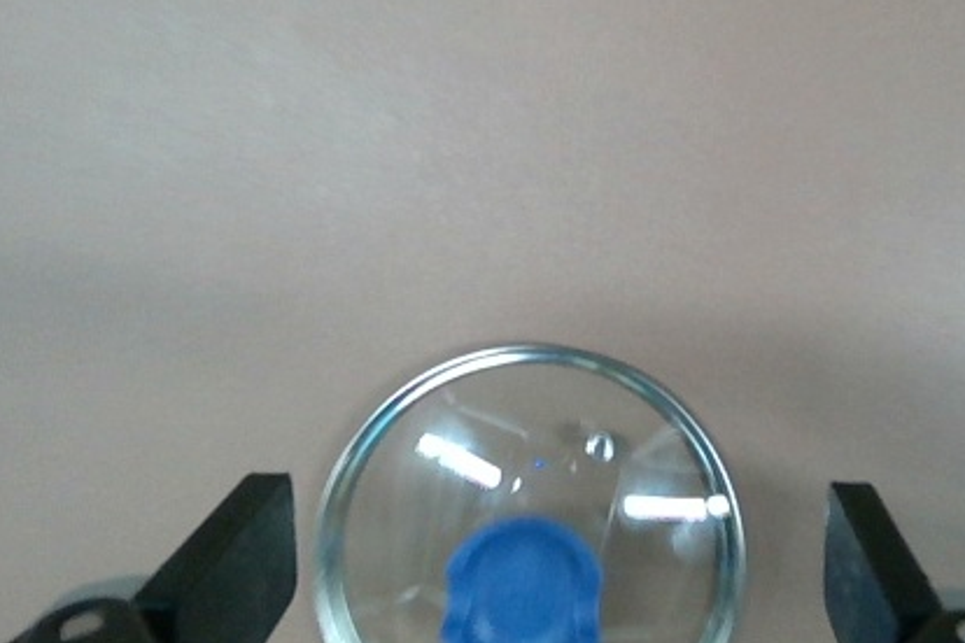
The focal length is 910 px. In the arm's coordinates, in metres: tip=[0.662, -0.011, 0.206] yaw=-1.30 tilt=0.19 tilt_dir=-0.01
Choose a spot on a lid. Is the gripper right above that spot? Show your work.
Lid: pixel (530, 576)
Going straight down, the gripper lands at: (568, 392)
Offset right in the picture ≈ -0.013 m
Offset up in the picture ≈ -0.055 m
Picture right, in the arm's axes = (cos(yaw), sin(yaw)) = (cos(-1.30), sin(-1.30)) = (0.267, -0.964)
Picture up, in the arm's axes = (-sin(yaw), cos(yaw)) = (0.964, 0.267)
Move = offset right × picture right + offset up × picture up = -0.013 × (0.267, -0.964) + (-0.055) × (0.964, 0.267) = (-0.056, -0.002) m
Target = tip + move = (0.662, -0.011) + (-0.056, -0.002) = (0.606, -0.013) m
Length of the move = √((-0.056)² + (-0.002)²) = 0.056 m
Lined up (within 0.02 m)? 0.056 ≥ 0.02, so no
